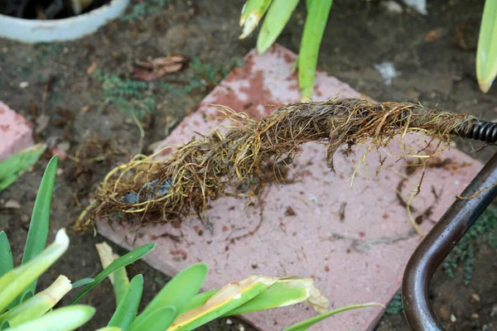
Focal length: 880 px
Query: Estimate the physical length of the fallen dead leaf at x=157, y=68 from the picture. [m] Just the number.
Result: 0.072
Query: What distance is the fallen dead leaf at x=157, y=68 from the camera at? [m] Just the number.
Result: 1.194
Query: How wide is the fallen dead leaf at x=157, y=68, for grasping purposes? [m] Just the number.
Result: 0.026
